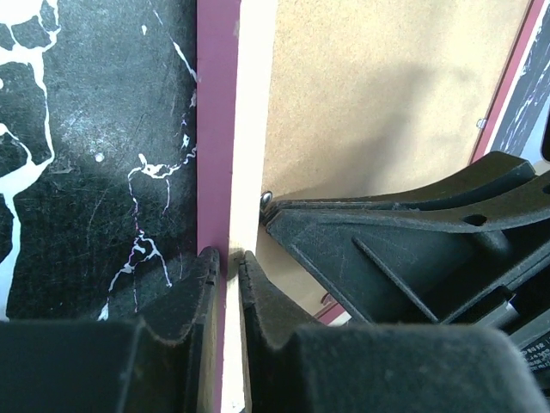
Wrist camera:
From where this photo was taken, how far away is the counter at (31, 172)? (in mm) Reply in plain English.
Looks like 94 millimetres.
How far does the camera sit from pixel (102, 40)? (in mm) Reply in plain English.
Pixel (102, 40) sits about 96 millimetres away.
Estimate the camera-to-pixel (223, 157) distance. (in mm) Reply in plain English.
Around 126 millimetres.
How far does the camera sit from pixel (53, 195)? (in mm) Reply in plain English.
Estimated at 101 millimetres.
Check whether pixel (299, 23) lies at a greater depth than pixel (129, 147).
Yes.
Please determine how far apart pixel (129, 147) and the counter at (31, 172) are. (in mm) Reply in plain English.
30 millimetres
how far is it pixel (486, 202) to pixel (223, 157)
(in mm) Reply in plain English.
Straight line: 111 millimetres.
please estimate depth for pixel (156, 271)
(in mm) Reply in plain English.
Approximately 143 millimetres.
